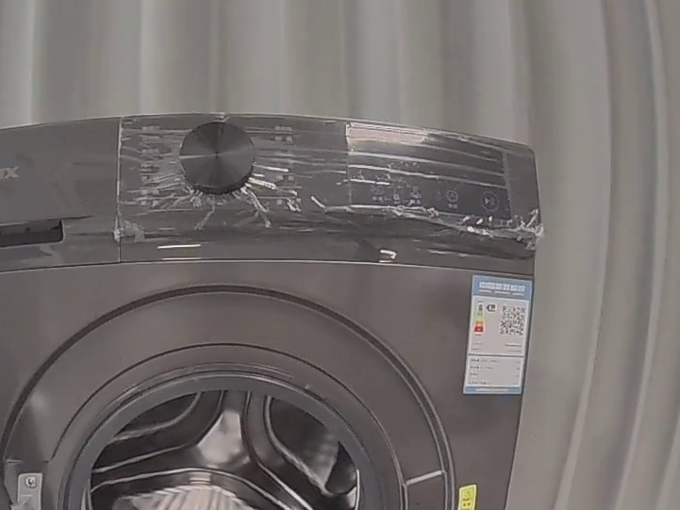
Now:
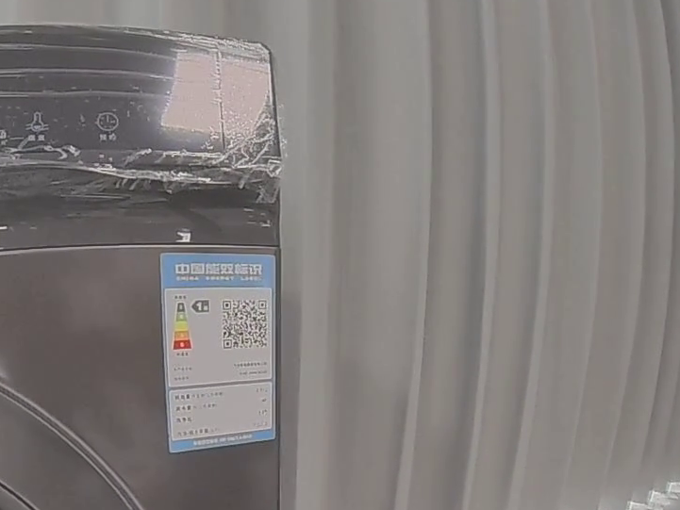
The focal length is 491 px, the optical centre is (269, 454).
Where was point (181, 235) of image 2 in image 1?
[484, 265]
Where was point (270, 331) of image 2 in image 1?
[525, 326]
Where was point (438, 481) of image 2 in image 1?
[596, 475]
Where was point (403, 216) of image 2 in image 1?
[584, 241]
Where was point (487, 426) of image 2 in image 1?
[643, 432]
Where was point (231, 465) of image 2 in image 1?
[494, 407]
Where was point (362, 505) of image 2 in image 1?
[530, 488]
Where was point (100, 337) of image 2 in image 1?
[436, 320]
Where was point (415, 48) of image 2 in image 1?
[597, 96]
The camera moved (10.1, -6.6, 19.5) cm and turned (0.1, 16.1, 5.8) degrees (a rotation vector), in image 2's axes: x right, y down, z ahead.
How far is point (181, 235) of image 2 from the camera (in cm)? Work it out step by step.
In image 1: (484, 265)
Lens distortion: too large to triangulate
Estimated depth ≈ 24.0 cm
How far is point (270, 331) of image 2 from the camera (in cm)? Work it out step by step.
In image 1: (525, 326)
Lens distortion: too large to triangulate
Estimated depth ≈ 27.7 cm
